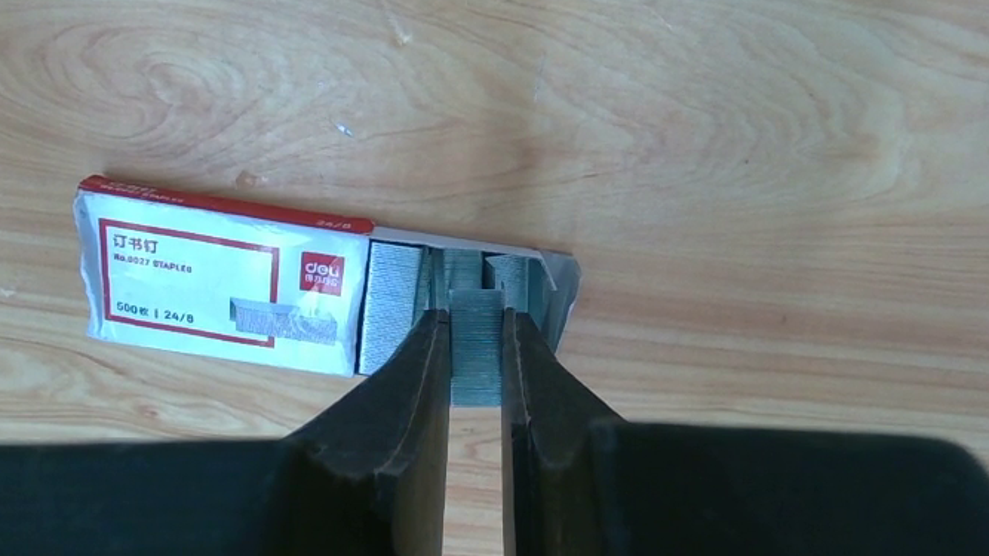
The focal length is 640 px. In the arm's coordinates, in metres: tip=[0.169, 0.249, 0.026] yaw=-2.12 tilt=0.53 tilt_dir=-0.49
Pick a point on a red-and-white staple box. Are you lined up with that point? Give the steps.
Red-and-white staple box: pixel (206, 282)
Going straight down, the gripper lands at: (452, 305)
Error right in the image ≈ -0.057 m
Error up in the image ≈ 0.011 m
Image right, in the arm's axes = (cos(yaw), sin(yaw)) = (cos(-2.12), sin(-2.12)) = (-0.522, -0.853)
Image up, in the arm's axes = (-sin(yaw), cos(yaw)) = (0.853, -0.522)
Move = error right × image right + error up × image up = -0.057 × (-0.522, -0.853) + 0.011 × (0.853, -0.522) = (0.039, 0.043) m
Target = tip + move = (0.169, 0.249) + (0.039, 0.043) = (0.208, 0.292) m
Distance to move = √(0.039² + 0.043²) = 0.058 m
Lined up (within 0.02 m)? 0.058 ≥ 0.02, so no
